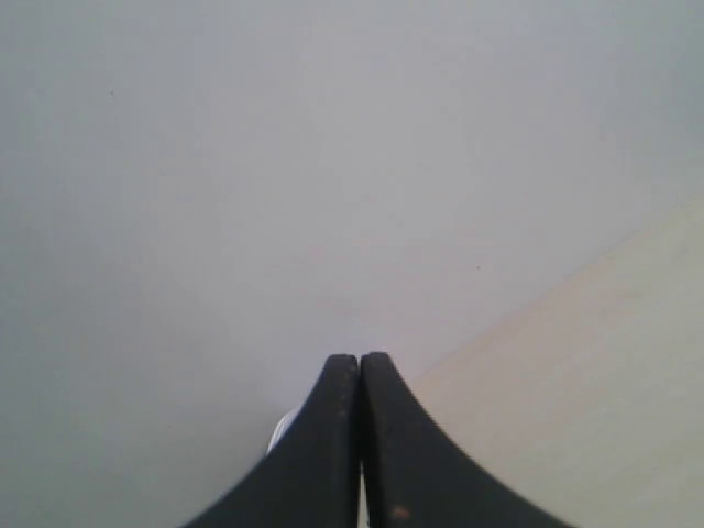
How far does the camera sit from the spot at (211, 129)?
~62.3 cm
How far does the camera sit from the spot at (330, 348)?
~69.7 cm
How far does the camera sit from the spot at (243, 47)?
~60.1 cm
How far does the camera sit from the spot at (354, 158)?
~63.6 cm
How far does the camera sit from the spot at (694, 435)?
~37.7 cm
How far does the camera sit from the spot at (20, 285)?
~66.3 cm
